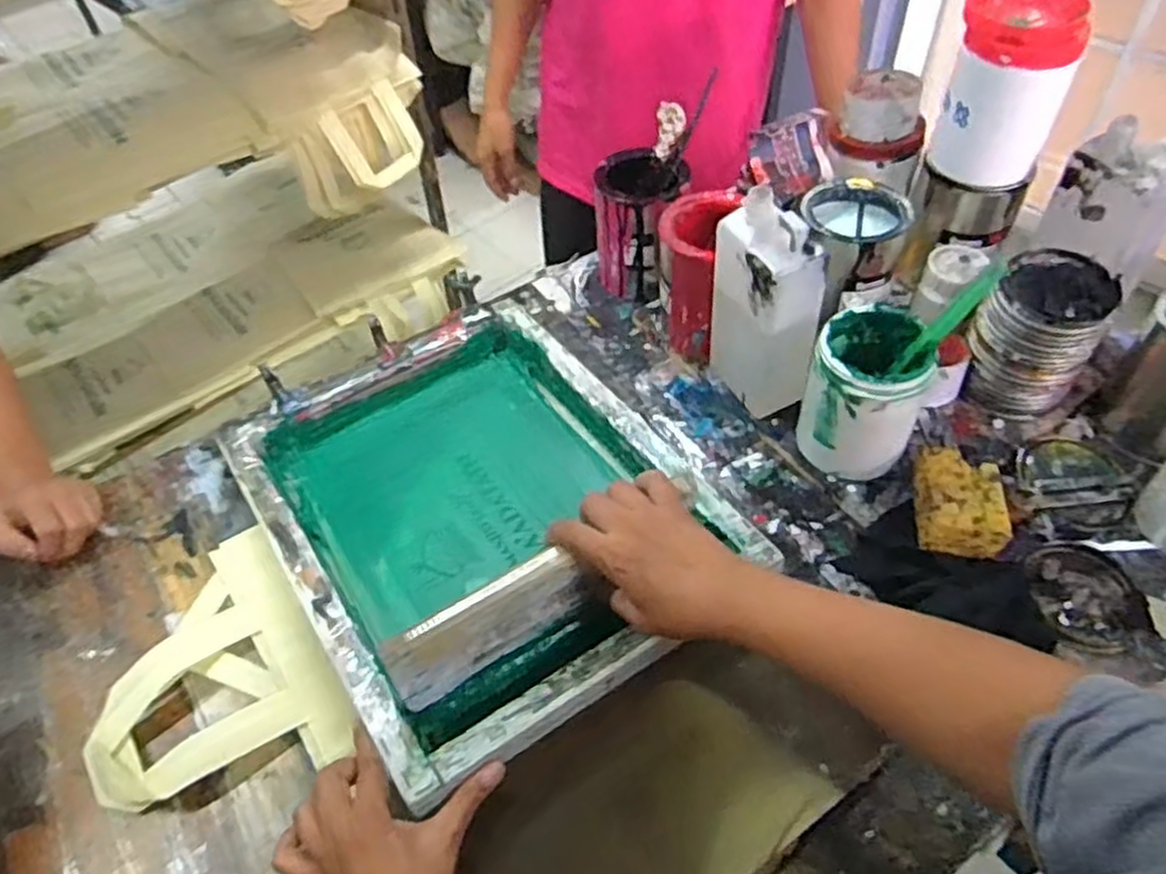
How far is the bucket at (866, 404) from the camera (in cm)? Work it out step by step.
Endpoints: (888, 305), (845, 479)
Real span ≈ 17.0 cm
Apparent span = √((888 - 845)² + (479 - 305)²) = 179 px
Focal length ≈ 770 px
Distance = focal length · real span / apparent span = 770 · 17.0 / 179 = 73.1 cm
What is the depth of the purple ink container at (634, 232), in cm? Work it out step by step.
Endpoints: (653, 149), (609, 295)
Real span ≈ 18.4 cm
Apparent span = √((653 - 609)² + (295 - 149)²) = 152 px
Distance = focal length · real span / apparent span = 770 · 18.4 / 152 = 93.2 cm
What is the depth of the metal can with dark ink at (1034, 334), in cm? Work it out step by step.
Endpoints: (1084, 256), (985, 409)
Real span ≈ 17.9 cm
Apparent span = √((1084 - 985)² + (409 - 256)²) = 182 px
Distance = focal length · real span / apparent span = 770 · 17.9 / 182 = 75.7 cm
